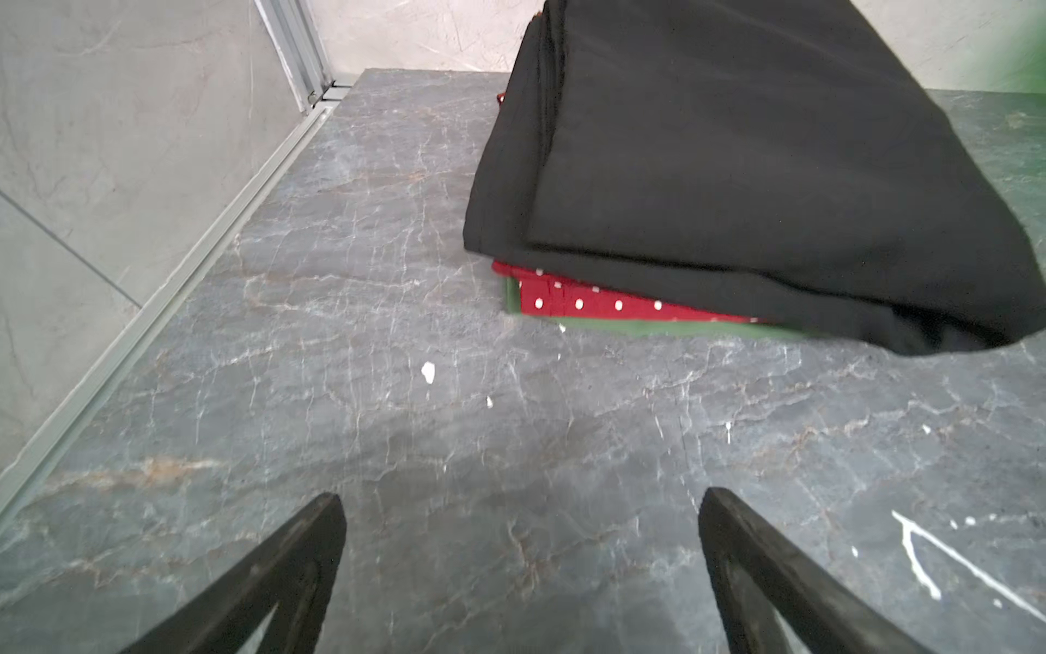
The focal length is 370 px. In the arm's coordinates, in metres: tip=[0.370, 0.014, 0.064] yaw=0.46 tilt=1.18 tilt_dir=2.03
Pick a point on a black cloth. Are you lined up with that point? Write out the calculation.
Black cloth: at (724, 159)
Where the gripper would land if lowered vertically: (523, 558)
Gap right in the picture ≈ 0.077 m
Gap up in the picture ≈ 0.109 m
Picture right, in the arm's axes = (cos(yaw), sin(yaw)) = (cos(0.46), sin(0.46)) = (0.896, 0.444)
Picture up, in the arm's axes = (-sin(yaw), cos(yaw)) = (-0.444, 0.896)
Move = gap right · picture right + gap up · picture up = 0.077 · (0.896, 0.444) + 0.109 · (-0.444, 0.896) = (0.021, 0.132) m
Target = tip + move = (0.370, 0.014) + (0.021, 0.132) = (0.391, 0.146) m
Distance to move = √(0.021² + 0.132²) = 0.134 m
Lined up (within 0.02 m)? 0.134 ≥ 0.02, so no
